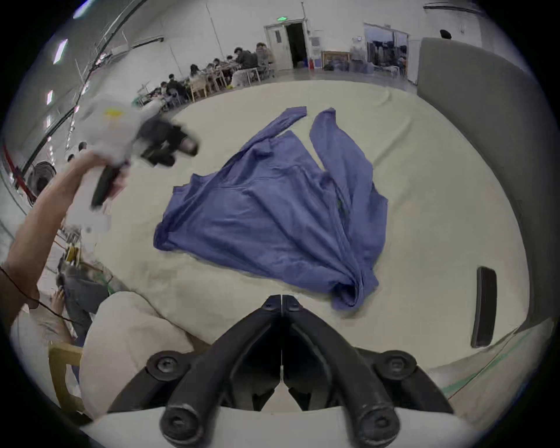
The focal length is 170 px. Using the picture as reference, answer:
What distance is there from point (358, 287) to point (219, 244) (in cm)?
22.1

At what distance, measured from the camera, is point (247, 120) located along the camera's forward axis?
557mm

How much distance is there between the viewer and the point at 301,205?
0.917ft

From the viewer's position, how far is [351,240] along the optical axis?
22.8cm

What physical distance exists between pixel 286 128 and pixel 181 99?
6458 millimetres

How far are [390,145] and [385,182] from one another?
0.534 feet

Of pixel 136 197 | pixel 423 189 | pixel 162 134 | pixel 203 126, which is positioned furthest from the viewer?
pixel 203 126

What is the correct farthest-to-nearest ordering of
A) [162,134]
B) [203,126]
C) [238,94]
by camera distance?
1. [238,94]
2. [203,126]
3. [162,134]

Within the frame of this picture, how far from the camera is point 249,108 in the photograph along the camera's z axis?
652 mm

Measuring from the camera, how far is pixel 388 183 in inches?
11.13

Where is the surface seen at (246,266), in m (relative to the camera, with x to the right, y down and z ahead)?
(-0.052, 0.065, 0.243)

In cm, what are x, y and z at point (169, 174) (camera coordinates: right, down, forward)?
(-36.5, -16.5, 45.5)

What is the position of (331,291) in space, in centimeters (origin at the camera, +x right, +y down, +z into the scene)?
(6.9, 9.0, 20.4)

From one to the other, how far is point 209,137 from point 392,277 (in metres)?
0.678

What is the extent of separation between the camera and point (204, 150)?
1.588 feet

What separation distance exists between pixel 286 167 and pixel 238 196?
11.5cm

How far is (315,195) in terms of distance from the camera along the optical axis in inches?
11.21

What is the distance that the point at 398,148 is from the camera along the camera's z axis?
1.113 ft

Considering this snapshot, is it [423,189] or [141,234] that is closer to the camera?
[423,189]

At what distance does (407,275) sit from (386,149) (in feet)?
1.042

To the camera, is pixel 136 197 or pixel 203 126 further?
pixel 203 126

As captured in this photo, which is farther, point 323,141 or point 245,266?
point 323,141

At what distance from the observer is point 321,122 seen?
0.413 m
